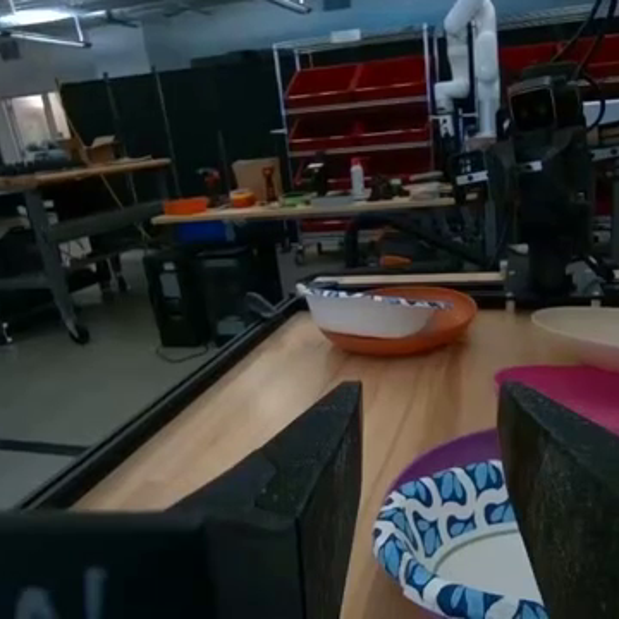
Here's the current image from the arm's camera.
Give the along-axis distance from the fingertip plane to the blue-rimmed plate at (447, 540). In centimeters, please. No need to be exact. 16 centimetres
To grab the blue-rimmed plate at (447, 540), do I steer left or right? right
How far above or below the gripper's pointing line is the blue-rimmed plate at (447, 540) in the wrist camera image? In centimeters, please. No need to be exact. 17 centimetres down
